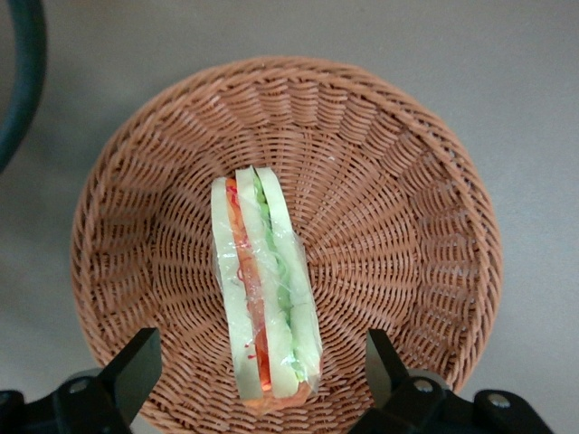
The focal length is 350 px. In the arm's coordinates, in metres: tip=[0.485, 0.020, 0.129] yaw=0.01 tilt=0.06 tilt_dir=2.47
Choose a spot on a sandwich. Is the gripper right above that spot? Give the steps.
Sandwich: pixel (264, 288)
Going straight down, the gripper lands at: (270, 314)
Error right in the picture ≈ -0.005 m
Error up in the picture ≈ 0.010 m
Picture right, in the arm's axes = (cos(yaw), sin(yaw)) = (cos(0.01), sin(0.01)) = (1.000, 0.010)
Picture up, in the arm's axes = (-sin(yaw), cos(yaw)) = (-0.010, 1.000)
Move = error right × picture right + error up × picture up = -0.005 × (1.000, 0.010) + 0.010 × (-0.010, 1.000) = (-0.005, 0.010) m
Goal = tip + move = (0.485, 0.020) + (-0.005, 0.010) = (0.480, 0.030) m
Distance to move = √((-0.005)² + 0.010²) = 0.011 m
Lined up (within 0.02 m)? 0.011 < 0.02, so yes
